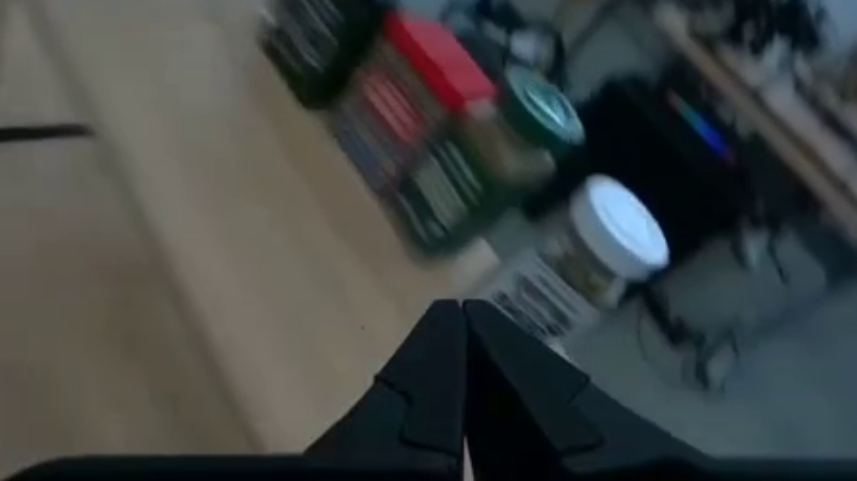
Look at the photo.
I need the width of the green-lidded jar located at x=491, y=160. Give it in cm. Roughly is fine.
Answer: The real-world width of the green-lidded jar located at x=491, y=160 is close to 5 cm.
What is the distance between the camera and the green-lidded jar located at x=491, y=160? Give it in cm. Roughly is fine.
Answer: Judging by eye, the green-lidded jar located at x=491, y=160 is 30 cm from the camera.
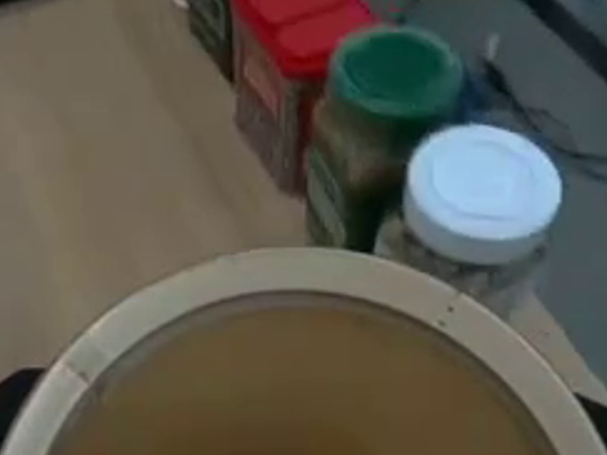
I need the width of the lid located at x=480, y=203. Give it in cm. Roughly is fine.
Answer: The real-world width of the lid located at x=480, y=203 is close to 4 cm.
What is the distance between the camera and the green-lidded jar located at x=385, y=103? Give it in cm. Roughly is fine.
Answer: Judging by eye, the green-lidded jar located at x=385, y=103 is 27 cm from the camera.
